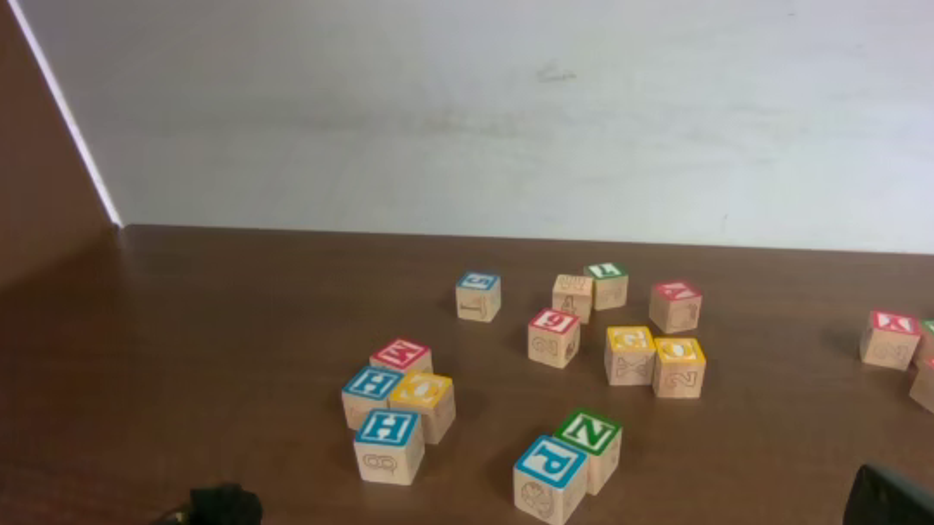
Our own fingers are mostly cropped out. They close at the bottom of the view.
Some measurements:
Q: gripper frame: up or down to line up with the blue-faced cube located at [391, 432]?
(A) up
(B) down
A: B
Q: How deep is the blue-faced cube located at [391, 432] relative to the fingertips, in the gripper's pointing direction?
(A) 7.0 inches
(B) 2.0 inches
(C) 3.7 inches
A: A
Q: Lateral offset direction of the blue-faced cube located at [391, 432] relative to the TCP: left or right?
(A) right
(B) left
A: B
